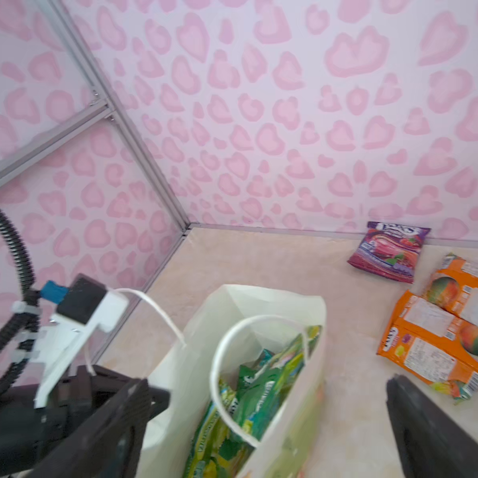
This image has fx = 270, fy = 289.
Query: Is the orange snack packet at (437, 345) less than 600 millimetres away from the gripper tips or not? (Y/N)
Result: Y
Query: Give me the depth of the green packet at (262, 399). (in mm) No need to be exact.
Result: 306
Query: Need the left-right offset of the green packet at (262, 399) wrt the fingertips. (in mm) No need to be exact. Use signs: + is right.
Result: -5
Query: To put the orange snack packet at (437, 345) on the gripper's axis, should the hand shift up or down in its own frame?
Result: down
